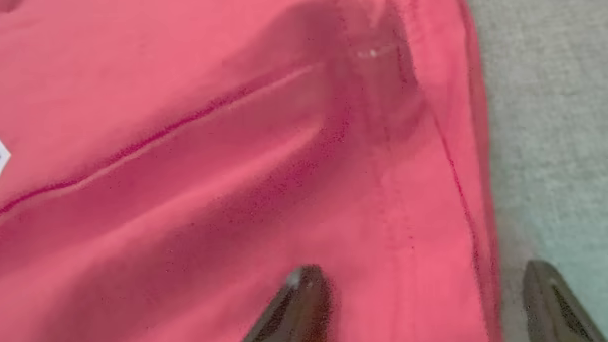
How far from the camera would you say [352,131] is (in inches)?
4.45

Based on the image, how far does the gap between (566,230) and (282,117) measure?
0.210ft

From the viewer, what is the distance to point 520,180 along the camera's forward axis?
0.333 ft

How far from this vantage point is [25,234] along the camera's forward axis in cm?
13.1

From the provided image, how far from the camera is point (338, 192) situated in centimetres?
11.0

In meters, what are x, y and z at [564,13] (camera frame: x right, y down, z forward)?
(0.071, -0.044, 0.130)

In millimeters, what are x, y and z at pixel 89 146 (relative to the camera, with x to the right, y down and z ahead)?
(-48, -5, 129)

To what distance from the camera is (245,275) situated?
0.357 ft

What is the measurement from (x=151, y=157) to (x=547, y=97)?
9.3cm

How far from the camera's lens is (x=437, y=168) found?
104mm

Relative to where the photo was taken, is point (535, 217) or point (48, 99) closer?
point (535, 217)

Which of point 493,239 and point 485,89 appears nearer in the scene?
point 493,239

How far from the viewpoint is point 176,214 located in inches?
4.42

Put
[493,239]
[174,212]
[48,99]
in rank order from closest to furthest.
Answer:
[493,239] < [174,212] < [48,99]

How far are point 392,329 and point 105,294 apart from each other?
0.061m

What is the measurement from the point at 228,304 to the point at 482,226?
5.5 cm

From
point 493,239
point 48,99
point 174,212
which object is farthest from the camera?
point 48,99

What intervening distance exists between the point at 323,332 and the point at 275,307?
10 millimetres

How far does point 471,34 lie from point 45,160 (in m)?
0.123

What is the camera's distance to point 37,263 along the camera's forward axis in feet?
0.421

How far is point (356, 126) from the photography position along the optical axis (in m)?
0.113

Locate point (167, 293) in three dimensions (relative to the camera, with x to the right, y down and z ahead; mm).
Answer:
(-28, 26, 110)

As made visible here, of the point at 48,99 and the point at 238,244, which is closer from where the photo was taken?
the point at 238,244
